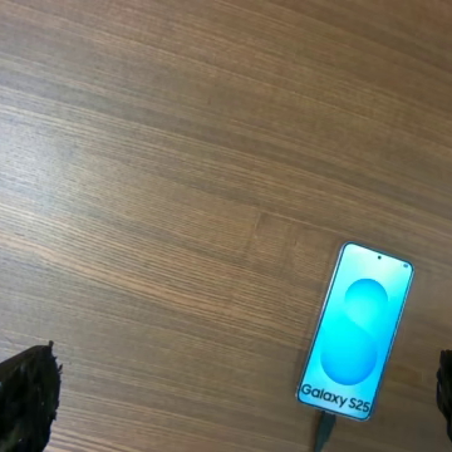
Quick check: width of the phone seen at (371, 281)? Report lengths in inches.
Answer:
It measures about 2.7 in.
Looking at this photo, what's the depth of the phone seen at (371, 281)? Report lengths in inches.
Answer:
Estimated at 14.3 in.
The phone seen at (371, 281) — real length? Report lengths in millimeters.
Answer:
It's about 145 mm long.
